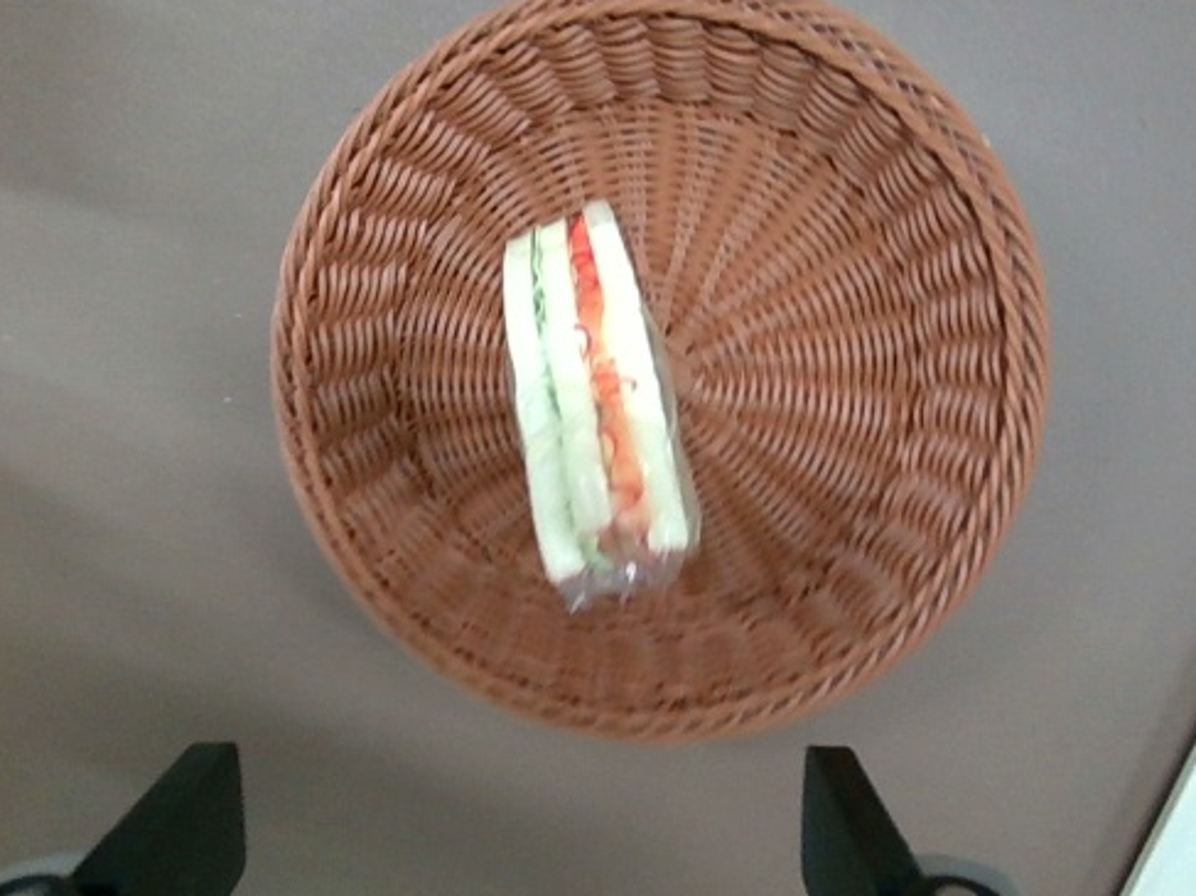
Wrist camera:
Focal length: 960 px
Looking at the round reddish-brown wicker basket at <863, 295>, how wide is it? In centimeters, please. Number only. 28.8
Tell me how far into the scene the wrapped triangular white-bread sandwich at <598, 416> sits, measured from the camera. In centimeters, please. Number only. 31.9
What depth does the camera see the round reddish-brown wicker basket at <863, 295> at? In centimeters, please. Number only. 38.6
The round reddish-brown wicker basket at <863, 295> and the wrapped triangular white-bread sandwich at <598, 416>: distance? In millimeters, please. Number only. 137
